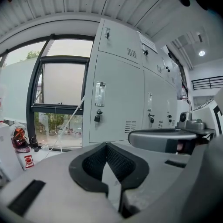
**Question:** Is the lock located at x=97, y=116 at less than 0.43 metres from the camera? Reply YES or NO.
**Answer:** YES

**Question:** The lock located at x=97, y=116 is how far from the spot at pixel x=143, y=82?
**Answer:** Straight line: 33.0 centimetres.

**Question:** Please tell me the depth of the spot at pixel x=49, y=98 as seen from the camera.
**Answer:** 81.9 centimetres from the camera.

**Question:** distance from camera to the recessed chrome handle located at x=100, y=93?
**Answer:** Around 27.2 centimetres.

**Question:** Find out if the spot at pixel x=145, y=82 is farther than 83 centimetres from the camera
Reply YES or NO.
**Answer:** NO

